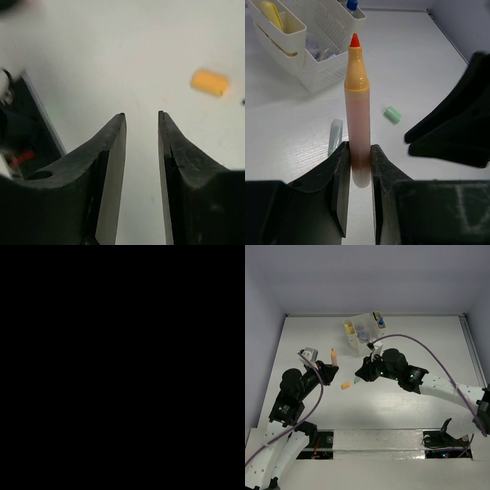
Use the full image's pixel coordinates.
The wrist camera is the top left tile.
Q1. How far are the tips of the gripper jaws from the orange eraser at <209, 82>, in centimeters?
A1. 20.8 centimeters.

